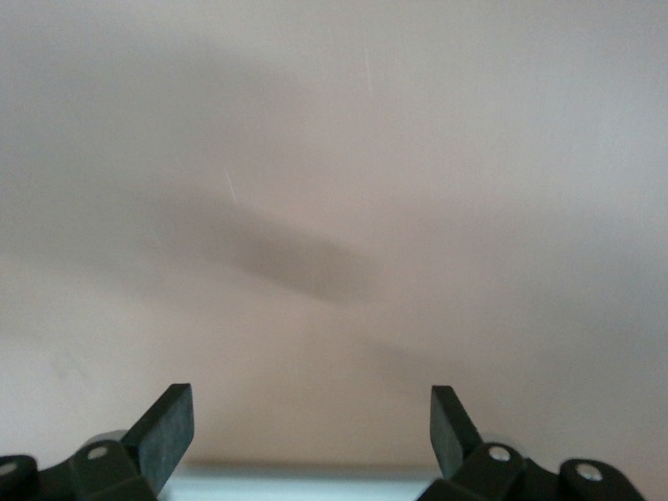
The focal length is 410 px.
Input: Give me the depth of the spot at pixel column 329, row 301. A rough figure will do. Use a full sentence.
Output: In camera coordinates, the spot at pixel column 329, row 301 has a depth of 25 cm.
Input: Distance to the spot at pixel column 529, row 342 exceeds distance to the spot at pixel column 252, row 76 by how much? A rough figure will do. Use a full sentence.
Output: The difference in camera distance, the spot at pixel column 529, row 342 minus the spot at pixel column 252, row 76, is 5 cm.
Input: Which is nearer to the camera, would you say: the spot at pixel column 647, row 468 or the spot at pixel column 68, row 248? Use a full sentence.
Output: Between the spot at pixel column 647, row 468 and the spot at pixel column 68, row 248, the one more in the foreground is the spot at pixel column 68, row 248.
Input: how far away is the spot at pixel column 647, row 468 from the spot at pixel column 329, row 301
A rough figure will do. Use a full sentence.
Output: A string stretched from the spot at pixel column 329, row 301 to the spot at pixel column 647, row 468 would measure 26 cm.
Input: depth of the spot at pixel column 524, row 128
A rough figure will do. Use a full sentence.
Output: Looking through the camera, the spot at pixel column 524, row 128 is about 21 cm away.
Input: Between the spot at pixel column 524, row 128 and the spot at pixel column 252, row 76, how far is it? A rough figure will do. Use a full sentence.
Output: The spot at pixel column 252, row 76 and the spot at pixel column 524, row 128 sit about 14 cm from each other.
